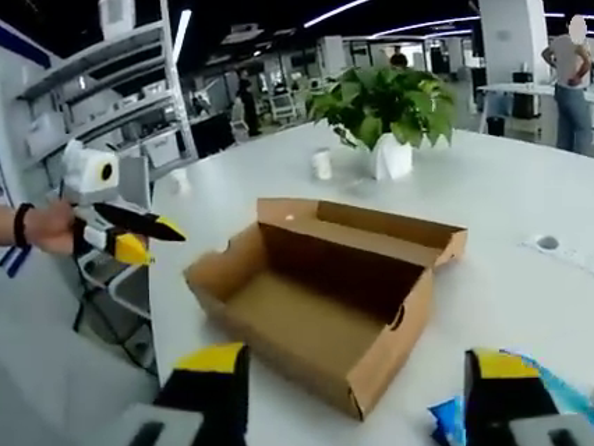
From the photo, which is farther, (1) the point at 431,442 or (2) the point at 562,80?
(2) the point at 562,80

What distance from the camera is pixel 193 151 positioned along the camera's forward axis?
2.08 metres

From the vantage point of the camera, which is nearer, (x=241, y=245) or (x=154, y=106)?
(x=241, y=245)

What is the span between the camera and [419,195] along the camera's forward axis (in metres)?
0.62

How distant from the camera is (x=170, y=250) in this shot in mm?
680

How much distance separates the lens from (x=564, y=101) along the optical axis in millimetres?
1576

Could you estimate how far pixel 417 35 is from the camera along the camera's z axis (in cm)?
496.5

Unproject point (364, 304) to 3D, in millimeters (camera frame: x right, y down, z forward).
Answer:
(87, 110, 374)

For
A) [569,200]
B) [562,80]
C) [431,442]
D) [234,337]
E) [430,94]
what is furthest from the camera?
[562,80]

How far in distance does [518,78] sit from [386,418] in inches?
218.53

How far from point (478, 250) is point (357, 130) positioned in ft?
1.31

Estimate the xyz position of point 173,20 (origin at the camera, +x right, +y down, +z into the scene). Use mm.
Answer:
(-2045, -2960, 3387)

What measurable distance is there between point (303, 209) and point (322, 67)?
6.09 metres

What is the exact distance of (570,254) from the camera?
312mm

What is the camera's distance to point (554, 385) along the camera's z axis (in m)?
0.15

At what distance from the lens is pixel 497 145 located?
80.2cm

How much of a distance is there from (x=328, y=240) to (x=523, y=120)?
4.41 meters

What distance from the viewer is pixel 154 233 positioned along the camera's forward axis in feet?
1.19

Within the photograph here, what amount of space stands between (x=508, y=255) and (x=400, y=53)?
6117 millimetres

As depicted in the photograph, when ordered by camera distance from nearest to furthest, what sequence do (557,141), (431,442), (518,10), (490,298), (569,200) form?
1. (431,442)
2. (490,298)
3. (569,200)
4. (557,141)
5. (518,10)

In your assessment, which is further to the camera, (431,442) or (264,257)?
(264,257)

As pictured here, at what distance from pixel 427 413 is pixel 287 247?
12.02 inches

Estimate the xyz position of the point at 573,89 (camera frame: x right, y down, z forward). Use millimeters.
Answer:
(2238, -1140, 1433)
